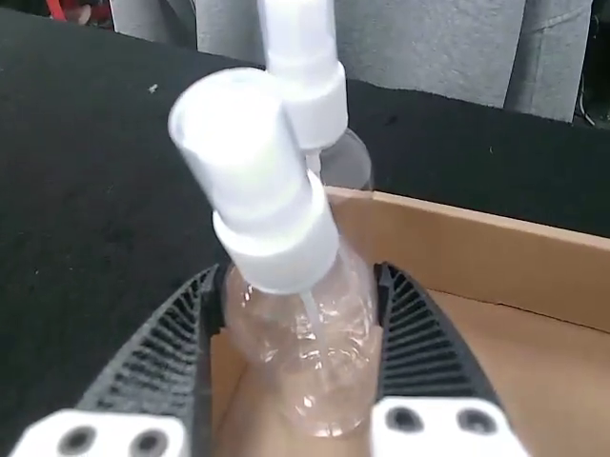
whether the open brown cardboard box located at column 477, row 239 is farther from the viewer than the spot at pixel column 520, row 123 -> No.
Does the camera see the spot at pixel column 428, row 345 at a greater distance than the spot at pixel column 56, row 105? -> No.
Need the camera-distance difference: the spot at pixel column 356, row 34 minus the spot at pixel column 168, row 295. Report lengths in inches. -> Roughly 11.0 in.
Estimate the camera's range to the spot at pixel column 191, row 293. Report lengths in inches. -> Roughly 4.5 in.
